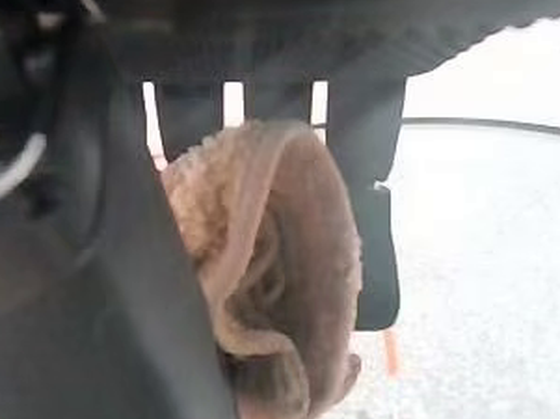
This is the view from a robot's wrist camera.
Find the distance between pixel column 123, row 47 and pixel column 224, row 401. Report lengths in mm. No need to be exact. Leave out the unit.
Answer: 52
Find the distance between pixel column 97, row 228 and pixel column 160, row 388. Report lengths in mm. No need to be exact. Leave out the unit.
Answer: 24
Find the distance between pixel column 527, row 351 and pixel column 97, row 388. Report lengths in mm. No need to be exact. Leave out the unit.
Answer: 553
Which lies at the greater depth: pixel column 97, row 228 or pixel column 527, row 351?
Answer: pixel column 527, row 351
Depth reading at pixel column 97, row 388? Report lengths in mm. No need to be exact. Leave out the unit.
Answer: 63
